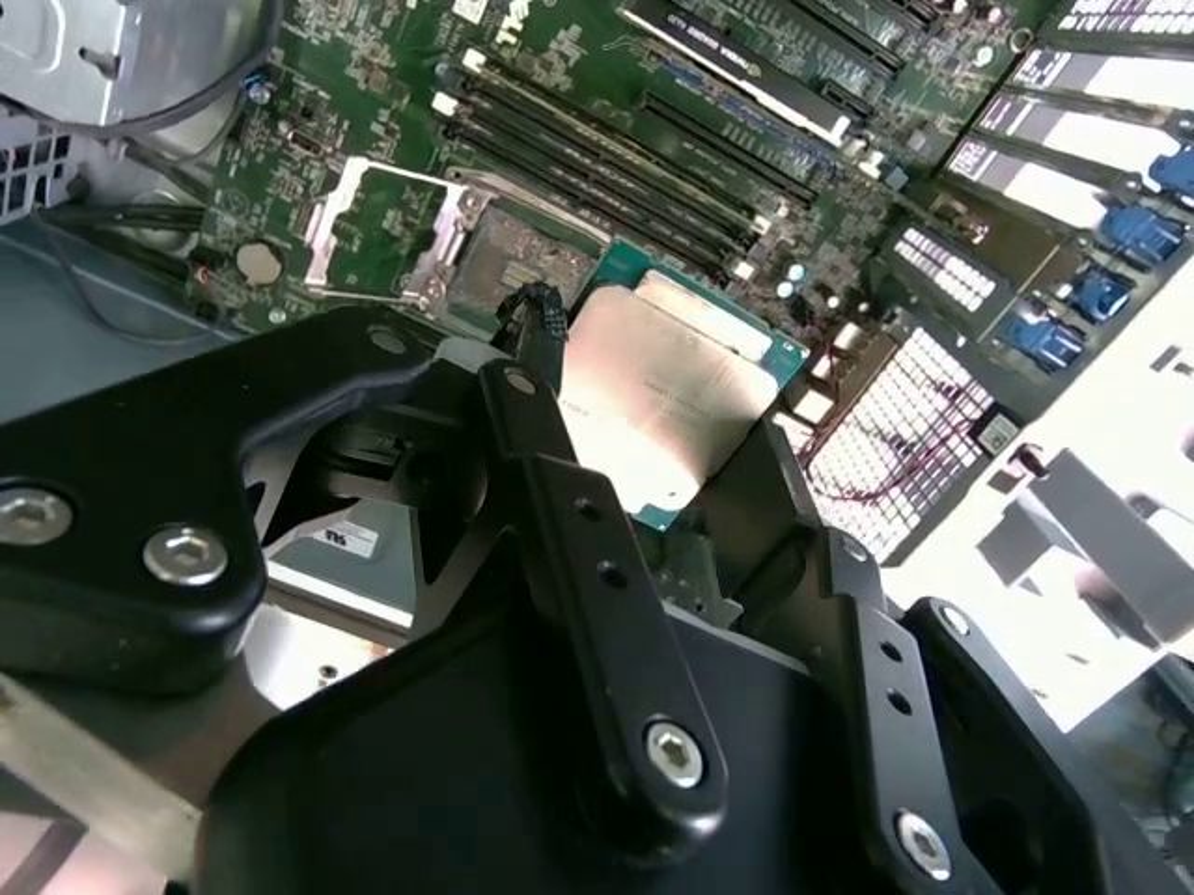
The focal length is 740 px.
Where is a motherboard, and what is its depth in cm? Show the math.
Position in the image: (433, 157)
Edges: (217, 168), (935, 168)
Apparent span = 935 − 217 = 718 px
Physical span ≈ 32.5 cm
Distance from the camera = focal length × physical span / apparent span = 740 × 32.5 / 718 = 33.5 cm
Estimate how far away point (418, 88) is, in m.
0.315
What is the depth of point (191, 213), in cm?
35.2
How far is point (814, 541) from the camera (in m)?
0.125
